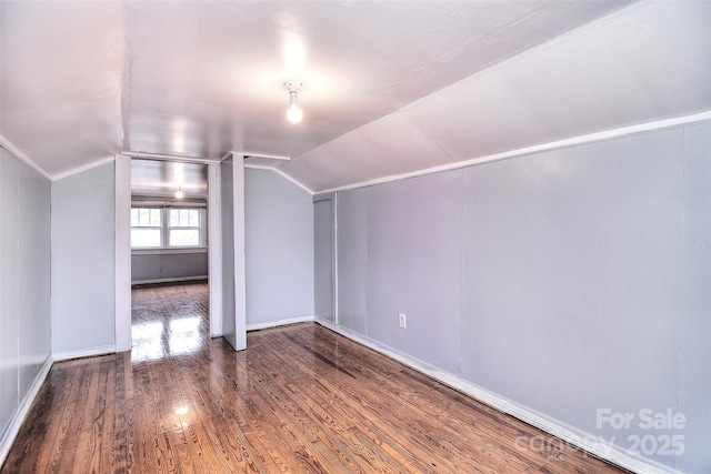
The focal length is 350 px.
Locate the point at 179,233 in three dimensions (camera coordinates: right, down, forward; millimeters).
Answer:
(-4688, -89, 9367)

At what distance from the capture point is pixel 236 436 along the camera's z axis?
238 cm

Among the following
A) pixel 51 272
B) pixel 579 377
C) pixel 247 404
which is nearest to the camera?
pixel 579 377

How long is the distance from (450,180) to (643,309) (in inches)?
65.4

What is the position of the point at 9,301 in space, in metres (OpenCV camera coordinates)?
(-2.34, 0.43, 2.38)

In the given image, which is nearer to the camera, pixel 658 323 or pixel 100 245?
pixel 658 323

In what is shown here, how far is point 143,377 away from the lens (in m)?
3.36

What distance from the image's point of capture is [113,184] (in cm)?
414

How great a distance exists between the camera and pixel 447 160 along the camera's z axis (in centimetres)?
306

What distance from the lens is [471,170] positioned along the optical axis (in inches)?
115

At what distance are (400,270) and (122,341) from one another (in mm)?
3345

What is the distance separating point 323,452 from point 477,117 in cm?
239

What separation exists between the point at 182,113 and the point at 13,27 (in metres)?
1.38

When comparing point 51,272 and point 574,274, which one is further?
point 51,272

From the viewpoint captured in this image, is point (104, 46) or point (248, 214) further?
point (248, 214)

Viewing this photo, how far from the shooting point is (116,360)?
3.86 m

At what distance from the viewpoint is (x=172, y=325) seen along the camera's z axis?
5.24m

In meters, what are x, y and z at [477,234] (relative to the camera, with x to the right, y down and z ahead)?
(1.00, -0.02, 2.89)

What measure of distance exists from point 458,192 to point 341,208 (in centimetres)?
200

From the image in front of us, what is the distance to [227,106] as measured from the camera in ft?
8.32

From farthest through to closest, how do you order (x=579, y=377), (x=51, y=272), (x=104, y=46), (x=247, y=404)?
(x=51, y=272) → (x=247, y=404) → (x=579, y=377) → (x=104, y=46)

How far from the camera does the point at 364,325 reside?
432 cm

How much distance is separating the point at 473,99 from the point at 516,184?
746 mm
